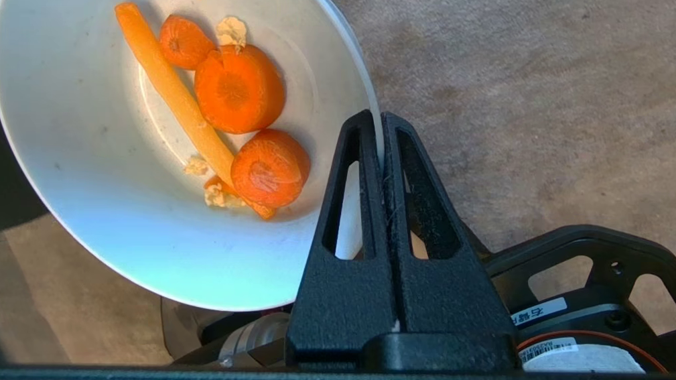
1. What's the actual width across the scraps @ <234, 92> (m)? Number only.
0.029
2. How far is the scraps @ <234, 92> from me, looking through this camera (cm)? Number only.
14.4
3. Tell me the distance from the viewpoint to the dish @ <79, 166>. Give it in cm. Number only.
14.8
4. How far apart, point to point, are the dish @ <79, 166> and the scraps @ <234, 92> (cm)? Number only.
6.0
